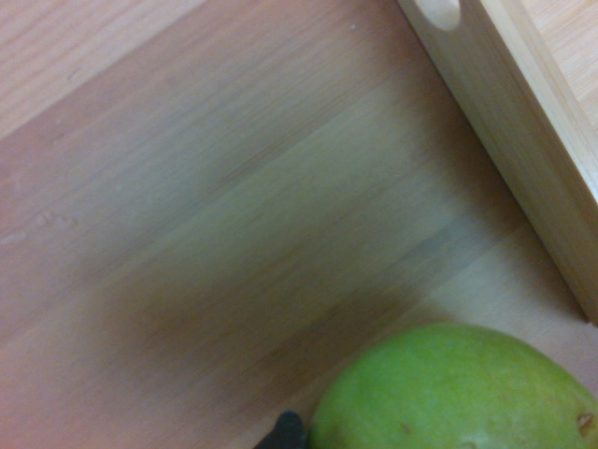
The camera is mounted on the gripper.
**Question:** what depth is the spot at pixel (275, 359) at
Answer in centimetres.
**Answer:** 16.0 cm from the camera.

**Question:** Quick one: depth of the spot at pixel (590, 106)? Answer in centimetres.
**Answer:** It's about 16.5 cm away.

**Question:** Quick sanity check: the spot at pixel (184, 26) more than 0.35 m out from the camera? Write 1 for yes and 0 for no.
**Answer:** 0

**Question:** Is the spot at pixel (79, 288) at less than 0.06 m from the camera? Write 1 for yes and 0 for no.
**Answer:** 0

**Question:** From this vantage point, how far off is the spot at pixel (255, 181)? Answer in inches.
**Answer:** Looks like 6.1 in.

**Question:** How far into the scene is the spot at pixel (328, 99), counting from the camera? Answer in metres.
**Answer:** Roughly 0.158 m.

